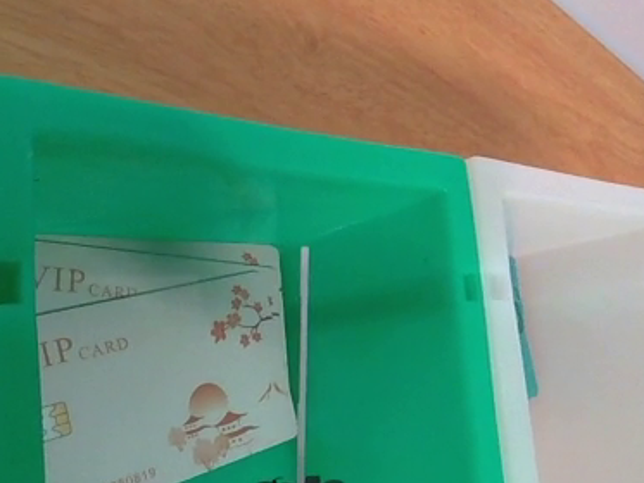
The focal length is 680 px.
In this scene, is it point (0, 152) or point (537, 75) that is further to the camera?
point (537, 75)

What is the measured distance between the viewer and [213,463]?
19.2 centimetres

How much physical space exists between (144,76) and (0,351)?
136mm

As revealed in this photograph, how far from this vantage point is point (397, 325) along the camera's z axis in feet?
0.604

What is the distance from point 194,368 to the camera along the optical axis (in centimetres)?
19.5

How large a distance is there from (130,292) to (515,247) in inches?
6.27

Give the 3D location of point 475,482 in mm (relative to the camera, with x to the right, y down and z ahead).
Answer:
(37, 58, 161)

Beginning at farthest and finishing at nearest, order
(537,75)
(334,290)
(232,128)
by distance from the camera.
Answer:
1. (537,75)
2. (334,290)
3. (232,128)

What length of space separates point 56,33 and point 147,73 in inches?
1.17

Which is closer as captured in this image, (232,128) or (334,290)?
(232,128)

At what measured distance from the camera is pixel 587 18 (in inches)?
15.37

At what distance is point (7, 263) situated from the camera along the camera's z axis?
105mm

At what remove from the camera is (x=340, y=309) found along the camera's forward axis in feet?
0.667

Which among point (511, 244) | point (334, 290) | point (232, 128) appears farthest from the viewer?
point (511, 244)

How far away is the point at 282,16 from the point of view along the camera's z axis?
25.9 centimetres

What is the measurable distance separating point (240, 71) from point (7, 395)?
16.6 centimetres

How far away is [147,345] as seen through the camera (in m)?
0.187

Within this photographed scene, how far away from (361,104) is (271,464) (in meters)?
0.145

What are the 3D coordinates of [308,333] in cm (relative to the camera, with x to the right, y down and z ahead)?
(-0.5, 3.0, 21.4)

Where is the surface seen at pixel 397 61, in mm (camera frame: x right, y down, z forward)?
(32, -76, 293)

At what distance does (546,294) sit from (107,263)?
0.184 m

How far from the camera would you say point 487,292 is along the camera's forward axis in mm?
174

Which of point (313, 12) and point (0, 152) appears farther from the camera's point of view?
point (313, 12)
